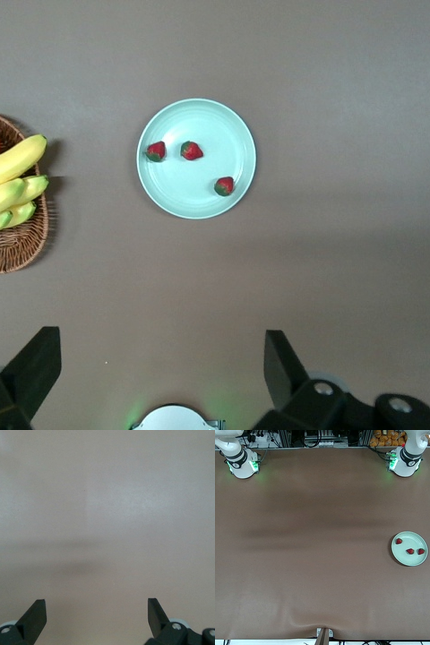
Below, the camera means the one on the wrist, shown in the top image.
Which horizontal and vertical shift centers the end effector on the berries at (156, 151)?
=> The offset is 37 mm left and 137 mm up.
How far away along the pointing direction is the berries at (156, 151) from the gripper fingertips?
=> 419 mm in the pointing direction.
